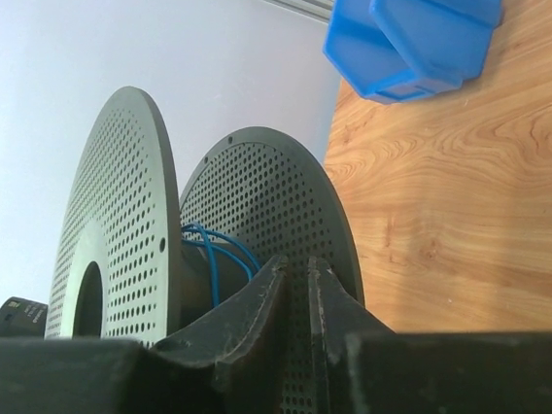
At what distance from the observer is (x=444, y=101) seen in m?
0.40

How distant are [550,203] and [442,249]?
11.3 centimetres

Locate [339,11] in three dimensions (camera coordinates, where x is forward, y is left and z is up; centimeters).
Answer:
(44.5, -6.9, 21.0)

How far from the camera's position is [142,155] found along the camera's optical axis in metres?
0.14

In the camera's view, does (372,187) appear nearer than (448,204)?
No

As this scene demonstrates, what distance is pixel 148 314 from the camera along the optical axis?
4.86 inches

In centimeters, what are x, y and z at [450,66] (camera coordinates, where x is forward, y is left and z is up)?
(33.1, -14.4, 11.6)

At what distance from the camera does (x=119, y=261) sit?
15.3 cm

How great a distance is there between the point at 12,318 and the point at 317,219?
1.037 ft

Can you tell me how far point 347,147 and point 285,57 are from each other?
25.6 centimetres

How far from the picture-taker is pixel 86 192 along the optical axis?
0.666 feet

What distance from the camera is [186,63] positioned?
30.37 inches

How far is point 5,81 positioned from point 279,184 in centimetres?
72.8

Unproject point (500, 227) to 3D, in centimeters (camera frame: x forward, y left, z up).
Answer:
(28.4, -16.1, -1.5)

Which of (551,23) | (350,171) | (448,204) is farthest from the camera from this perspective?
(350,171)

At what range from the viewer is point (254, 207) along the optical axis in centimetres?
19.2

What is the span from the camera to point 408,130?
0.46m

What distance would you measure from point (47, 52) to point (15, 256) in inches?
13.45

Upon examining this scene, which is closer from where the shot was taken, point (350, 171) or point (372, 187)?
point (372, 187)

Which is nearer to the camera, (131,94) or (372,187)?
(131,94)

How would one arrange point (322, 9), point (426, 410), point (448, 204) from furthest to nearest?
point (322, 9), point (448, 204), point (426, 410)

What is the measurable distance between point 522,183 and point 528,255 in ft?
0.17

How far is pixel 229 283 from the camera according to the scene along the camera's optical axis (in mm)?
173
